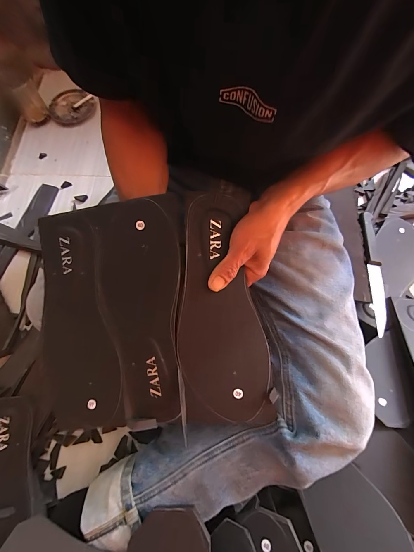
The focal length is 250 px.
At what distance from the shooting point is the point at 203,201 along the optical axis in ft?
0.937

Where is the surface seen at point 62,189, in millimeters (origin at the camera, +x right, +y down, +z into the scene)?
(-339, -201, 584)

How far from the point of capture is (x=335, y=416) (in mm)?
254

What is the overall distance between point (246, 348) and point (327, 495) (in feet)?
0.739

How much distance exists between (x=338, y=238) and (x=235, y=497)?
1.199 feet

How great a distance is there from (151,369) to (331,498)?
279 mm

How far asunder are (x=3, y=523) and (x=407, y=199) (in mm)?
923

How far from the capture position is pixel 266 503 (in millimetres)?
338

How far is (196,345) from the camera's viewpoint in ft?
0.923

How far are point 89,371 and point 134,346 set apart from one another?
0.064 meters

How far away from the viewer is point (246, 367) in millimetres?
279

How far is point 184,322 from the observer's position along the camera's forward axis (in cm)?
28.3

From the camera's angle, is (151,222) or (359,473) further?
(359,473)

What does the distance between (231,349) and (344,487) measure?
9.39 inches

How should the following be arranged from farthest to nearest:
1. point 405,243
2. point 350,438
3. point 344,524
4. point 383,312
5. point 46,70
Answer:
point 46,70 → point 405,243 → point 383,312 → point 344,524 → point 350,438

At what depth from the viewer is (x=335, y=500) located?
31.0 centimetres

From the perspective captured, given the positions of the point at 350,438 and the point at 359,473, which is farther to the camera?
the point at 359,473

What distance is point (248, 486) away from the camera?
0.296 m

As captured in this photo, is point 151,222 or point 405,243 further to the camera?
point 405,243

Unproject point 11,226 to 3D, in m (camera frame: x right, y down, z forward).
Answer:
(-0.427, -0.109, 0.546)

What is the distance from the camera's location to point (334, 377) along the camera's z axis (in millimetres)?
262

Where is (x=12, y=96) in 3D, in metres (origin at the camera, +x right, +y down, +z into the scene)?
(-0.501, -0.462, 0.644)

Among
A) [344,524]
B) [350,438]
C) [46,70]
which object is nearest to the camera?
[350,438]
